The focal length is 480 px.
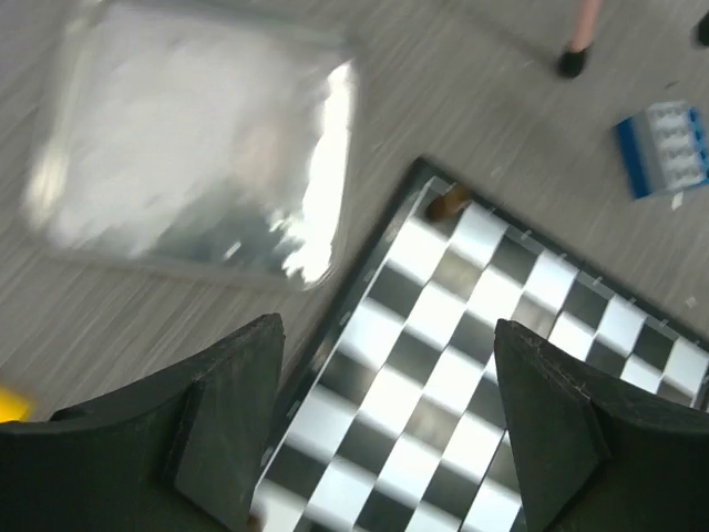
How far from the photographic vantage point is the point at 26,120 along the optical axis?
0.311 meters

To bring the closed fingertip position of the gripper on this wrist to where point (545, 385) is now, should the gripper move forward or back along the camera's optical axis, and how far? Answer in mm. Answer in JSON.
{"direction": "back", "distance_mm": 51}

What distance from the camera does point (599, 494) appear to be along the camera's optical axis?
7.2 cm

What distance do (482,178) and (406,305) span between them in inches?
4.57

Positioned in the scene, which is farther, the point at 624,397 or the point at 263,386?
the point at 263,386

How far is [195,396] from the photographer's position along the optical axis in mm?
89

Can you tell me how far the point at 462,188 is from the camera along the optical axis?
11.91 inches

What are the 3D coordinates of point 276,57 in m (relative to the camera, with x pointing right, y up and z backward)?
(-0.053, 0.145, -0.337)

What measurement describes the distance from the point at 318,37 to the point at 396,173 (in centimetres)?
11.1

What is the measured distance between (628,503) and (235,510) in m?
0.083

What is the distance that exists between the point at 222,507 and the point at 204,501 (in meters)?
0.011

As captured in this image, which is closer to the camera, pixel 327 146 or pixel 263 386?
pixel 263 386

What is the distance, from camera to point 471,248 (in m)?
0.327

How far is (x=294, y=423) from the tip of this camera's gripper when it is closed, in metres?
0.172

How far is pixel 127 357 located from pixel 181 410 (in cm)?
24.6

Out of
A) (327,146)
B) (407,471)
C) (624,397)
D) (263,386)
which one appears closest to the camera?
(624,397)

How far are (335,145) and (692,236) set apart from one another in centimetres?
30.3

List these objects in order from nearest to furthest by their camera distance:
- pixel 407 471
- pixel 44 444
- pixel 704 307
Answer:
pixel 44 444 → pixel 407 471 → pixel 704 307

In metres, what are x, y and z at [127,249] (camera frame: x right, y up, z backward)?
(-0.139, 0.010, -0.309)

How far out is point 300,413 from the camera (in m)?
0.297

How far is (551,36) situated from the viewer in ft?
1.238

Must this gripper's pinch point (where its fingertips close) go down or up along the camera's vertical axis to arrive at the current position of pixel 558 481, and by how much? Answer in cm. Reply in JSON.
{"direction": "down", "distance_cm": 2.3}

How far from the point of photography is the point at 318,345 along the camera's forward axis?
0.305 meters

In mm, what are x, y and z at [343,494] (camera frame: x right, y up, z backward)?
(-6, -141, -294)

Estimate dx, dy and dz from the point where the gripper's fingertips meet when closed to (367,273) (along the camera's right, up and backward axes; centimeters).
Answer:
(-0.1, 1.4, -16.5)

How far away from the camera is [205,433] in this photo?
94mm

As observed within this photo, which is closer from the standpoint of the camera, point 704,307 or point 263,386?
point 263,386
